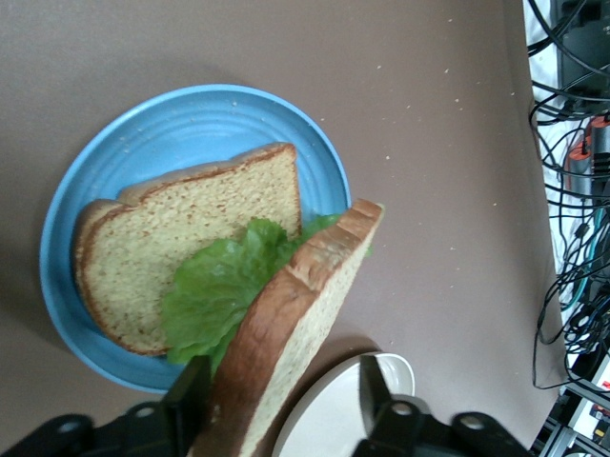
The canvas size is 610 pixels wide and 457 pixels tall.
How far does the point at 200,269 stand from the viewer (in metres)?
0.210

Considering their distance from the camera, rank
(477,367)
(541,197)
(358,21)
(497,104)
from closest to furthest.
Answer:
1. (358,21)
2. (497,104)
3. (541,197)
4. (477,367)

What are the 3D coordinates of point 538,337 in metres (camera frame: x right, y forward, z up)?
(0.499, 0.791, -0.228)

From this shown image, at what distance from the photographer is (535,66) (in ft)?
1.467

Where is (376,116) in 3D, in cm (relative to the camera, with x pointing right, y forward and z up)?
(5.8, 31.2, 9.8)

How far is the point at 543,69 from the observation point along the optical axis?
46.0 centimetres

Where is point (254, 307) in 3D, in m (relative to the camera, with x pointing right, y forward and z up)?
(-0.019, 0.133, -0.027)

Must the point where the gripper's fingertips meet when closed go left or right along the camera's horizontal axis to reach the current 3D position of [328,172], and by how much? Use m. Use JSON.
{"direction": "right", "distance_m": 0.025}

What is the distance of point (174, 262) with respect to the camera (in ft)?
0.701

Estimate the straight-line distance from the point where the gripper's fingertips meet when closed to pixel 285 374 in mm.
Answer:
13

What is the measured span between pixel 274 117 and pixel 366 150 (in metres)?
0.108

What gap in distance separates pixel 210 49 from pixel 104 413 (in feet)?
0.795

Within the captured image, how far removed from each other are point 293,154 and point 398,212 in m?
0.162

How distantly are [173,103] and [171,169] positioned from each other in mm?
41

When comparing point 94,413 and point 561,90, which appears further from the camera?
point 561,90

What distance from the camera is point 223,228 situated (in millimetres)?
227

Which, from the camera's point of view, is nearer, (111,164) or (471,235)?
(111,164)

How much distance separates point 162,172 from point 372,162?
18.0cm

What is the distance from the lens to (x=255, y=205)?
0.237 meters

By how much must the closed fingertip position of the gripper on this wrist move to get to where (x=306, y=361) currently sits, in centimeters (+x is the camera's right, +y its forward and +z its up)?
(0.9, 2.3, -0.3)

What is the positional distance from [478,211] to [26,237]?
45.6 cm

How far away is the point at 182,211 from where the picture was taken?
0.685 feet

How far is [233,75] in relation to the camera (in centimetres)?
22.9

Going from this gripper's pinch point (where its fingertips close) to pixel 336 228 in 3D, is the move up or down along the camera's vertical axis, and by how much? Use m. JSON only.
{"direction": "up", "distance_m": 0.064}

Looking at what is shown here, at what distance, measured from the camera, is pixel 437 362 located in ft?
1.716

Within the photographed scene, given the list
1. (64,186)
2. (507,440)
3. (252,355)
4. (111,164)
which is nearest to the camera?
(507,440)

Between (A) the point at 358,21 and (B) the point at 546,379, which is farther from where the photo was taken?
(B) the point at 546,379
